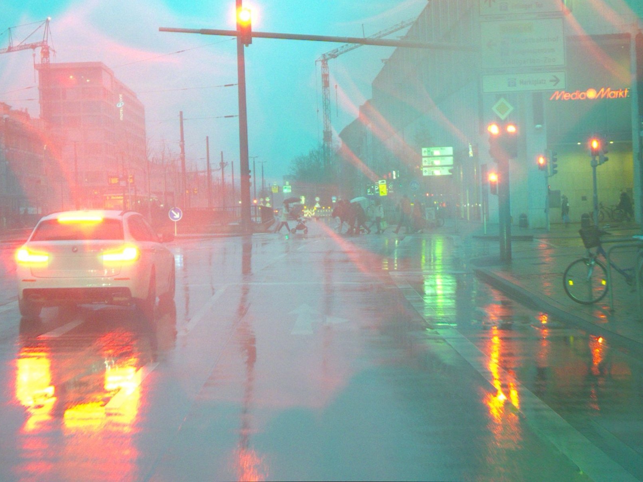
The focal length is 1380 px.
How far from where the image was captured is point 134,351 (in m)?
18.3

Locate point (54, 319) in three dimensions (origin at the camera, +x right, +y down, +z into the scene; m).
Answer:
(-3.54, 1.04, 18.29)

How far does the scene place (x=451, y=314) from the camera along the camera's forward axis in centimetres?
7918

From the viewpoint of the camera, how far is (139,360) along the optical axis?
18.4 m

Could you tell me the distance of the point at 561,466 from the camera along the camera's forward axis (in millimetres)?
32930

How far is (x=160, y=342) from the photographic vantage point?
60.6 feet

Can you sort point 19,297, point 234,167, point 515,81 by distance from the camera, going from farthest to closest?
point 234,167
point 515,81
point 19,297

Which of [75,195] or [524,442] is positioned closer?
[75,195]

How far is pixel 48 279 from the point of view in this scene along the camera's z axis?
60.3 ft

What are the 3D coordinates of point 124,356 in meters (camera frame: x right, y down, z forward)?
(-2.62, 1.53, 18.36)

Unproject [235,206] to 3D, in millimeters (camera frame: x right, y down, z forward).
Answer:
(-3882, -1549, 62329)

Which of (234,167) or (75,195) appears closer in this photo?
(75,195)

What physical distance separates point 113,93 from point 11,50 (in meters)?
15.9

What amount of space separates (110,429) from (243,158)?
145 ft

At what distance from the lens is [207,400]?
60.5 feet

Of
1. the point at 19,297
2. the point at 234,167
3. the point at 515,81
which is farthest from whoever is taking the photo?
the point at 234,167

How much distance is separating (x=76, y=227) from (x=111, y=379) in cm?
205

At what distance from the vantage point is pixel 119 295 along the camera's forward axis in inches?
723

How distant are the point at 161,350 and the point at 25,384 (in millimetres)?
1855

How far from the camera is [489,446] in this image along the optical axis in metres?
33.1

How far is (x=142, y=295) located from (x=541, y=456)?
56.0 ft

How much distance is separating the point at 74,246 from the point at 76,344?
4.25 feet

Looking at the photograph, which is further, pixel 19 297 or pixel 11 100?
pixel 11 100
